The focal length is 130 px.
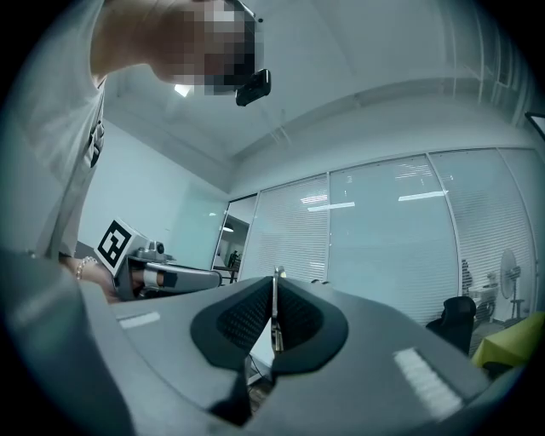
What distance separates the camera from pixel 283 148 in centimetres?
211.6

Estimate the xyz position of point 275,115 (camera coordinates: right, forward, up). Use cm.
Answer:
(3.3, 173.2, 155.2)

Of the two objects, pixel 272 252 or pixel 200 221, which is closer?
pixel 272 252

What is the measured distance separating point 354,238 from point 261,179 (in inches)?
65.29

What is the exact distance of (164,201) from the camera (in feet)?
5.513

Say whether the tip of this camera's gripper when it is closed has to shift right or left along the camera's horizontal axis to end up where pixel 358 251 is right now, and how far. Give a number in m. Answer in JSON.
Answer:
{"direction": "right", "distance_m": 0.706}

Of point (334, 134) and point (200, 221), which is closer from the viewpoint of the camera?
point (334, 134)

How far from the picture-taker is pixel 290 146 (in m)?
2.024

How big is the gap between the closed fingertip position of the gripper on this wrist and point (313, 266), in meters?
1.148

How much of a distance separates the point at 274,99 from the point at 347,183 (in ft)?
5.168

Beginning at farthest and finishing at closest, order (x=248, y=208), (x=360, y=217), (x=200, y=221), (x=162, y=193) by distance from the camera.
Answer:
(x=248, y=208), (x=200, y=221), (x=162, y=193), (x=360, y=217)

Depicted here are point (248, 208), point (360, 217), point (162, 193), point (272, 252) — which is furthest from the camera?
point (248, 208)

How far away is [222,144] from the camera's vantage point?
2.356 metres

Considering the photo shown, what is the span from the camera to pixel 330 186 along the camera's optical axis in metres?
1.322

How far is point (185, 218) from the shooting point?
1.904 meters

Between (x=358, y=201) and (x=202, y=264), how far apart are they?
2.466m

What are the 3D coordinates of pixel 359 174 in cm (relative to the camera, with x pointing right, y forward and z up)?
(89.1, 115.4, 40.4)

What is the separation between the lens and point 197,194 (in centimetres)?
209.0

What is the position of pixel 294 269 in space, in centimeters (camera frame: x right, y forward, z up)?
(20.6, 120.5, -54.8)

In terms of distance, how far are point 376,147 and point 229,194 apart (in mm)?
2573

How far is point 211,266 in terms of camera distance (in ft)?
6.996

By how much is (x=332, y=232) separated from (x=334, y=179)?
1.988ft

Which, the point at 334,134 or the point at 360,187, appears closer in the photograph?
the point at 360,187

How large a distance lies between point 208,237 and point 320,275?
1967 mm

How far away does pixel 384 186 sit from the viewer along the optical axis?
0.951 m

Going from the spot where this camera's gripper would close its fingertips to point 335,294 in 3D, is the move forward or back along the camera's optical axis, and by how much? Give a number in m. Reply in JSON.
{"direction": "back", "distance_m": 0.035}

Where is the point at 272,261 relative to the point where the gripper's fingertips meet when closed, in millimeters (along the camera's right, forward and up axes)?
(-8, 1291, -485)
